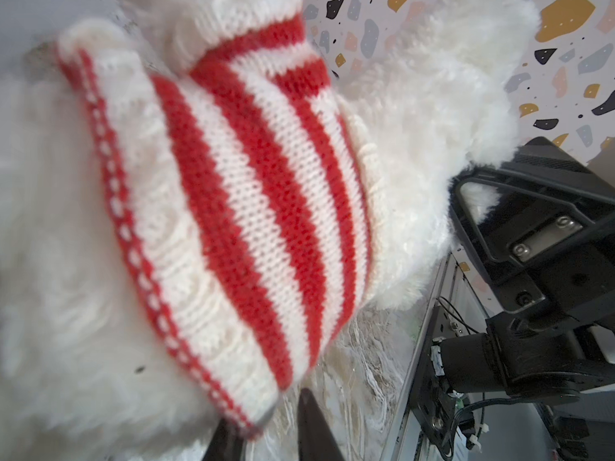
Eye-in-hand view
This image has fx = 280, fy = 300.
Depth reading at the hem at 257,418?

Looks like 0.070 m.

Depth reading at point 240,280?

Looks like 0.061 m.

Depth reading at point 189,104?

Looks like 0.059 m.

Depth reading at point 360,39?

Looks like 0.619 m.

Depth reading at point 234,131?

Looks like 0.063 m.

Depth reading at point 340,184?

Looks like 0.085 m.

From where the camera sits, does point 496,338 lie nearer than point 461,134? (Y/N)

N.

